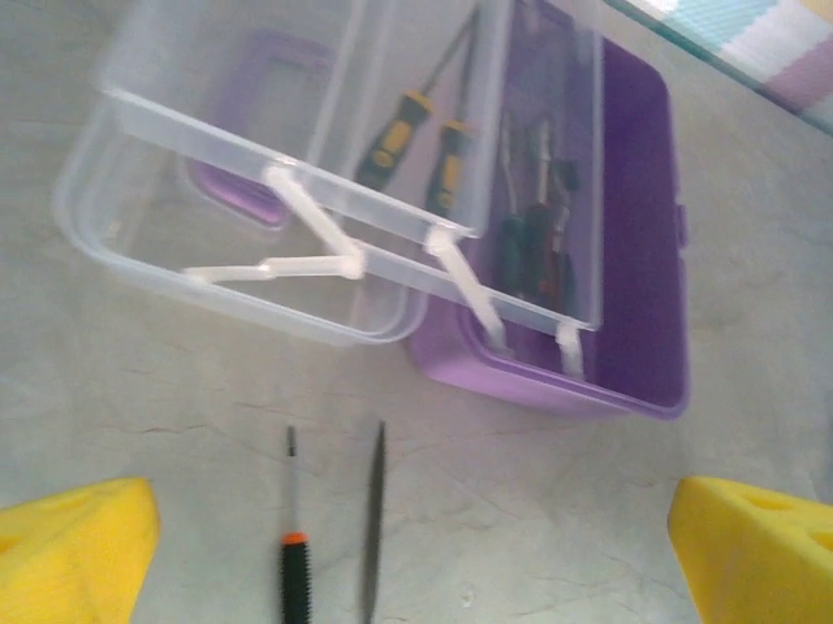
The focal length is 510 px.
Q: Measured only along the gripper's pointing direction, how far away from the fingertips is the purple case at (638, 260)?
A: About 261 mm.
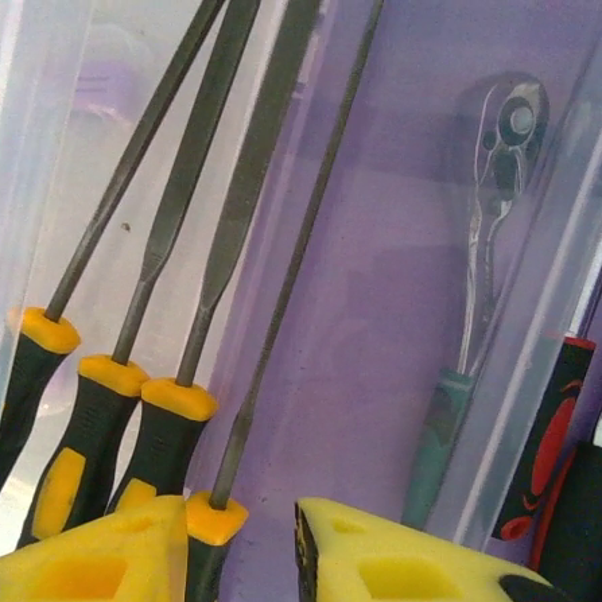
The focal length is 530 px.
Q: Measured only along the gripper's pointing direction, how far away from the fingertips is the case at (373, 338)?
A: About 95 mm.
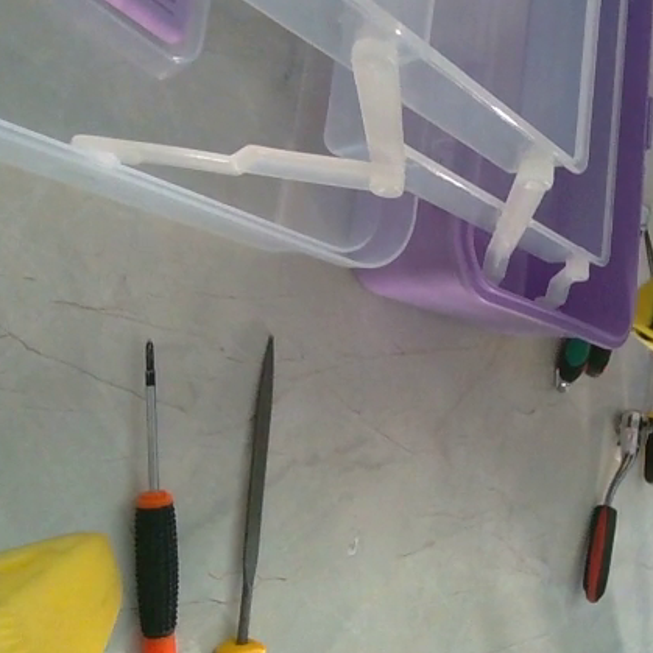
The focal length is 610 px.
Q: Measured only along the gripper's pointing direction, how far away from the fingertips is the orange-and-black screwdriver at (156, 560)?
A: About 78 mm.
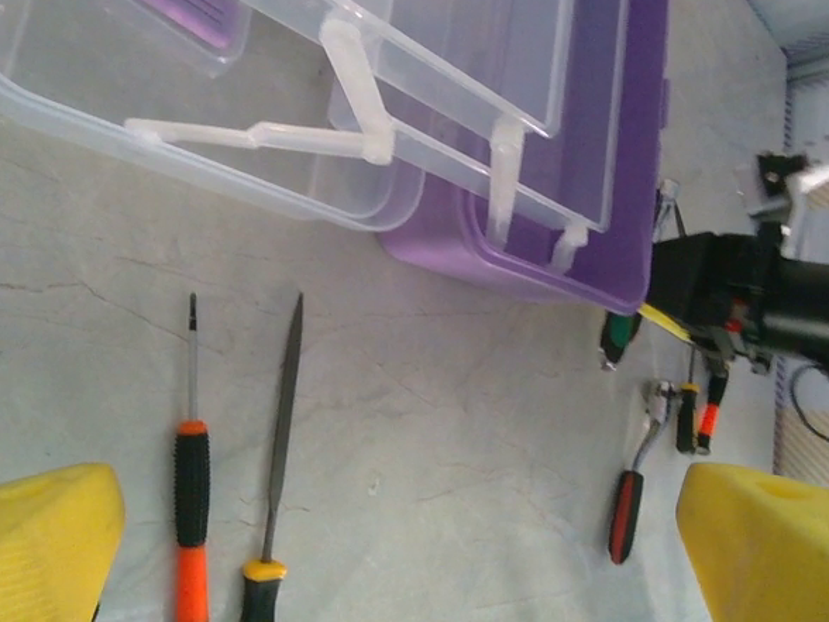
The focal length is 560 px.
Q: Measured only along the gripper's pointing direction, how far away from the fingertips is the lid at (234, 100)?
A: About 177 mm.
